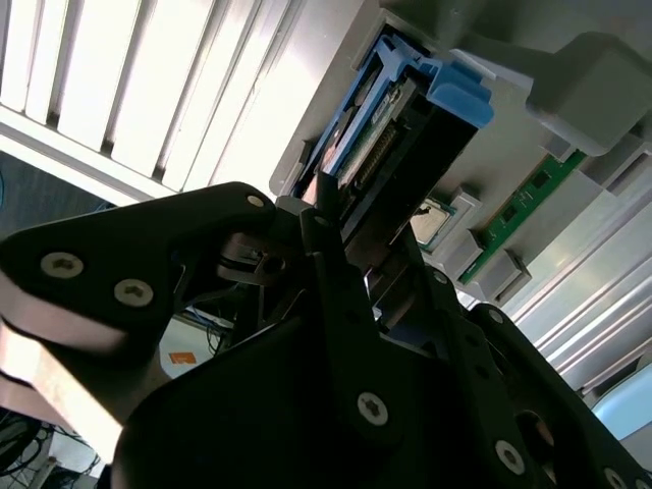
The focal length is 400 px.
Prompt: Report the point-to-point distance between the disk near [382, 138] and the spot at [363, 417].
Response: I'd say 8.9cm.

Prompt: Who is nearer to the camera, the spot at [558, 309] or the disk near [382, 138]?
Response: Closer: the disk near [382, 138]

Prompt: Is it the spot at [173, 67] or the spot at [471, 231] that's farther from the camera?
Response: The spot at [471, 231] is more distant.

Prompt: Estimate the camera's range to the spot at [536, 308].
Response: The spot at [536, 308] sits about 34.4cm away.

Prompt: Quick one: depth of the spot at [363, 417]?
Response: 6.3cm, roughly.

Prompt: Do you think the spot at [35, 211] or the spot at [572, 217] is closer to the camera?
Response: That would be the spot at [572, 217].

